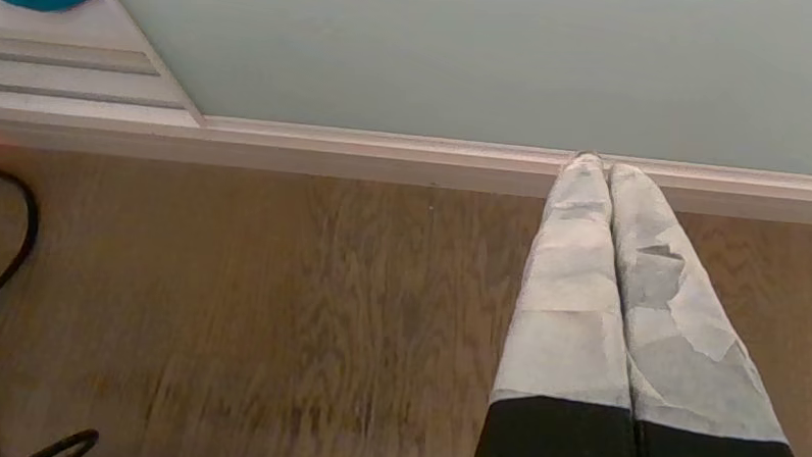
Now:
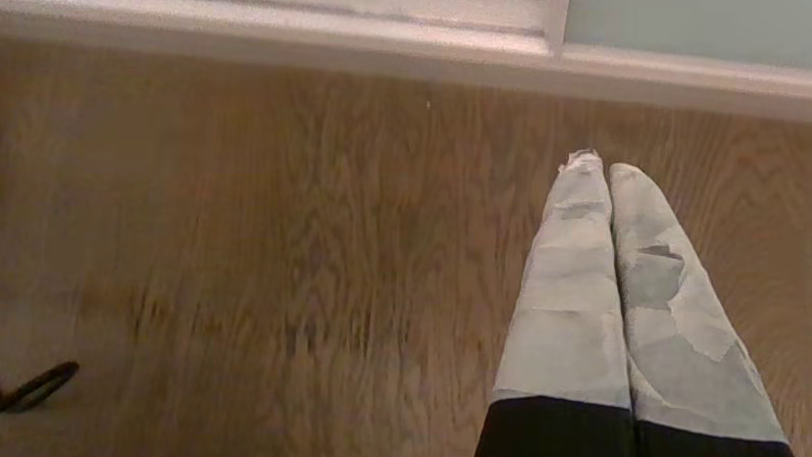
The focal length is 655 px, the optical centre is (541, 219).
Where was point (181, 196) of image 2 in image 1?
[201, 288]
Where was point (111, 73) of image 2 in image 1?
[148, 180]
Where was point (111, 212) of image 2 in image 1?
[136, 302]
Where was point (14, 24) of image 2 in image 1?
[68, 138]
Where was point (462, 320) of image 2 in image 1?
[458, 402]
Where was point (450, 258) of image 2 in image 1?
[448, 344]
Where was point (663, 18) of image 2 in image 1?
[635, 127]
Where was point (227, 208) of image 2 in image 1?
[244, 299]
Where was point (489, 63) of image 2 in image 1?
[485, 169]
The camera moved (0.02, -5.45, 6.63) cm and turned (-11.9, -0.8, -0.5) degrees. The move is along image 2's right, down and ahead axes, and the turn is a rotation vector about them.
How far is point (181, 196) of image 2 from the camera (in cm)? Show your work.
Same point in image 1: (201, 288)
Lens distortion: small
Corrected for the turn = (201, 288) rotated by (11.9, 0.8, 0.5) degrees = (212, 149)
Disparity in y = 149 - 196 = -47 px
Pixels from centre = 149 - 219 = -70 px
Depth = (focal length * move down - pixels from centre * move ahead) / disparity = (655 * (-5.45) - (-70) * 6.63) / (-47) = (-3569.75 - (-464.1)) / (-47) = -3105.65 / (-47) = 66.1 cm
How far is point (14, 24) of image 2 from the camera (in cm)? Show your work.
Same point in image 1: (68, 138)
Lens distortion: too large to triangulate
Depth by eye: about 67.0 cm
